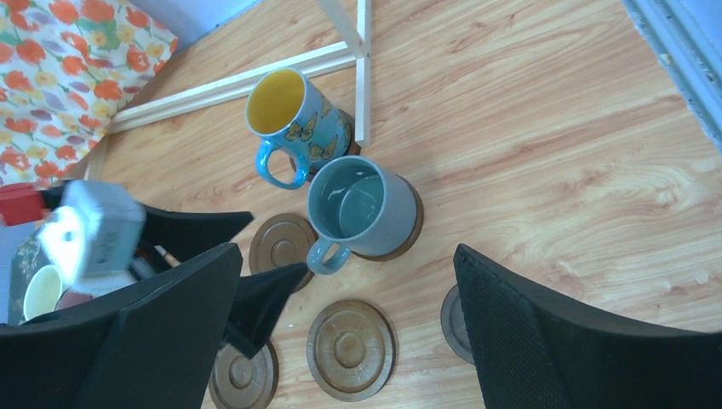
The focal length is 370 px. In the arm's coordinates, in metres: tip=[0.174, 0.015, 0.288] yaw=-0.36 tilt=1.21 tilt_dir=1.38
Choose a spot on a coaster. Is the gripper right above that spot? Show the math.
Coaster: at (349, 345)
Going straight down, the gripper lands at: (462, 293)
Error right in the image ≈ -0.130 m
Error up in the image ≈ -0.054 m
Image right, in the arm's axes = (cos(yaw), sin(yaw)) = (cos(-0.36), sin(-0.36)) = (0.936, -0.352)
Image up, in the arm's axes = (-sin(yaw), cos(yaw)) = (0.352, 0.936)
Move = error right × image right + error up × image up = -0.130 × (0.936, -0.352) + (-0.054) × (0.352, 0.936) = (-0.141, -0.005) m
Goal = tip + move = (0.174, 0.015) + (-0.141, -0.005) = (0.033, 0.010) m
Distance to move = √((-0.141)² + (-0.005)²) = 0.141 m
Lined up (within 0.02 m)? 0.141 ≥ 0.02, so no
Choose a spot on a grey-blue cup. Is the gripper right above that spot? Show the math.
Grey-blue cup: at (362, 204)
Going straight down, the gripper lands at: (462, 293)
Error right in the image ≈ -0.107 m
Error up in the image ≈ 0.109 m
Image right, in the arm's axes = (cos(yaw), sin(yaw)) = (cos(-0.36), sin(-0.36)) = (0.936, -0.352)
Image up, in the arm's axes = (-sin(yaw), cos(yaw)) = (0.352, 0.936)
Move = error right × image right + error up × image up = -0.107 × (0.936, -0.352) + 0.109 × (0.352, 0.936) = (-0.062, 0.140) m
Goal = tip + move = (0.174, 0.015) + (-0.062, 0.140) = (0.112, 0.155) m
Distance to move = √((-0.062)² + 0.140²) = 0.153 m
Lined up (within 0.02 m)? 0.153 ≥ 0.02, so no
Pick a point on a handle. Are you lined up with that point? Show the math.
Handle: at (327, 267)
Going straight down, the gripper lands at: (462, 293)
Error right in the image ≈ -0.131 m
Error up in the image ≈ 0.028 m
Image right, in the arm's axes = (cos(yaw), sin(yaw)) = (cos(-0.36), sin(-0.36)) = (0.936, -0.352)
Image up, in the arm's axes = (-sin(yaw), cos(yaw)) = (0.352, 0.936)
Move = error right × image right + error up × image up = -0.131 × (0.936, -0.352) + 0.028 × (0.352, 0.936) = (-0.113, 0.072) m
Goal = tip + move = (0.174, 0.015) + (-0.113, 0.072) = (0.061, 0.087) m
Distance to move = √((-0.113)² + 0.072²) = 0.134 m
Lined up (within 0.02 m)? 0.134 ≥ 0.02, so no
